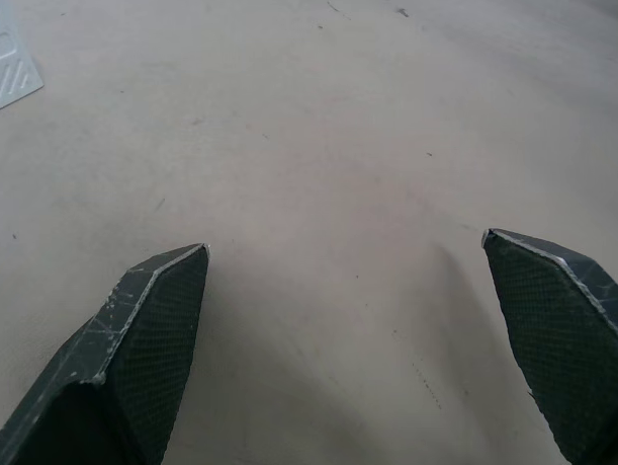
Query: Work out how far the spot at (x=366, y=445) is from the camera's viewpoint.
1) 9 cm
2) 14 cm
Result: 1
Query: What's the camera depth reading for the spot at (x=592, y=360)?
1) 6 cm
2) 4 cm
Result: 1
Query: Would the spot at (x=332, y=175) be farther from the viewpoint than the spot at (x=474, y=410)?
1) No
2) Yes
Result: 2
Query: Give the depth of the spot at (x=376, y=221) relative to the camera.
1) 52 cm
2) 25 cm
3) 12 cm
Result: 3
Query: In this photo, does the spot at (x=314, y=92) lie less than 22 cm from the point the shot was taken from?
1) No
2) Yes
Result: 2
Query: Please estimate how far the spot at (x=215, y=95) lies from the spot at (x=474, y=410).
1) 13 cm
2) 4 cm
3) 24 cm
4) 7 cm
Result: 1
Query: Along the viewing direction, how far away is the spot at (x=215, y=95)?
1) 14 cm
2) 3 cm
3) 9 cm
4) 5 cm
Result: 1
